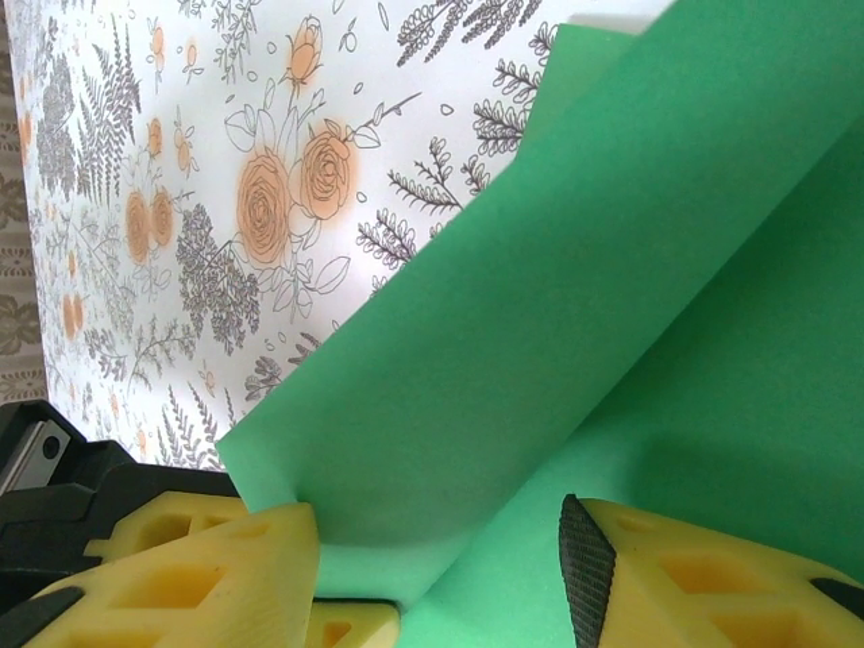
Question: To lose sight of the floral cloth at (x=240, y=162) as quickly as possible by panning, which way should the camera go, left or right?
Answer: right

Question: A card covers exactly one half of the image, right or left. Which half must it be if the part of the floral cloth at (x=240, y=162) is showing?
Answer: right

